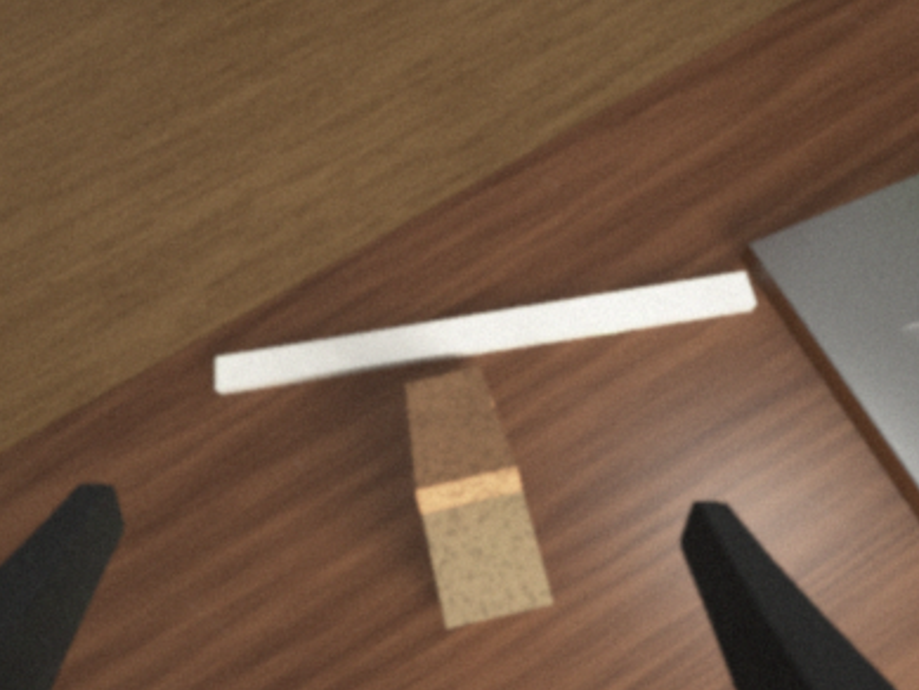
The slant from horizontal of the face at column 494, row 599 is 0°.
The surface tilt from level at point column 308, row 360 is 1°.
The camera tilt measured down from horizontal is 69°.
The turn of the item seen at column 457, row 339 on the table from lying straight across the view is 8°.
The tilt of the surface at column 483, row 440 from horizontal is 47°.
